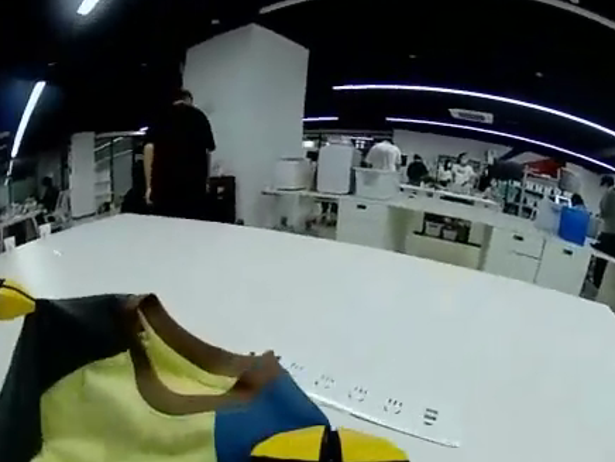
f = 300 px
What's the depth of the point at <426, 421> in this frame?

0.240m.

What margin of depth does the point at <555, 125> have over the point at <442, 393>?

3.650m.

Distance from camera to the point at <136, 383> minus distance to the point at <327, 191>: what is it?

-2.170m.

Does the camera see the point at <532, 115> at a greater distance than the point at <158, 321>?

Yes.

